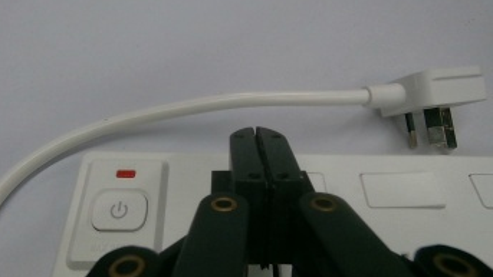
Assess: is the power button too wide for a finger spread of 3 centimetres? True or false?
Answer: False.
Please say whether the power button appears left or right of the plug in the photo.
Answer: Left.
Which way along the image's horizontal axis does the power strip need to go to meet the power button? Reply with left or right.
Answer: Left.
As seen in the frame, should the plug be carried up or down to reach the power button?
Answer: Down.
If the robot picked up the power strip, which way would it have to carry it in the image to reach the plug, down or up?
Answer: Up.
